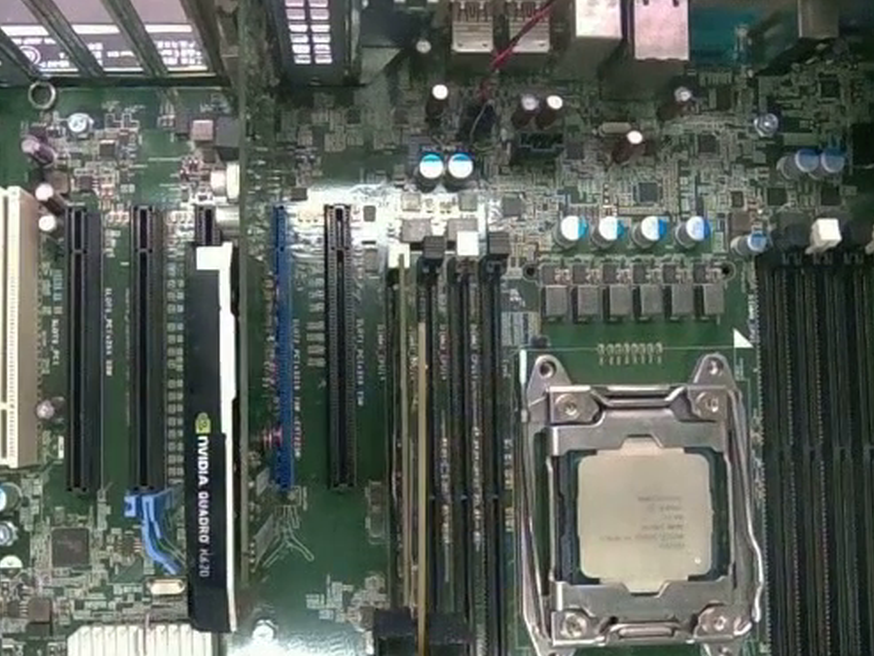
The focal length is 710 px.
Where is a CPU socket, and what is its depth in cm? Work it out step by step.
Position in the image: (642, 518)
Endpoints: (634, 385), (642, 644)
Size in pixels = sqrt((642 - 634)**2 + (644 - 385)**2) = 259 px
Actual size ~ 8.2 cm
Distance = focal length * actual size / size in pixels = 710 * 8.2 / 259 = 22.5 cm
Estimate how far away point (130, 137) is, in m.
0.23
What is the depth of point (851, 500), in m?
0.23
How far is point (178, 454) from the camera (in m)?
0.22
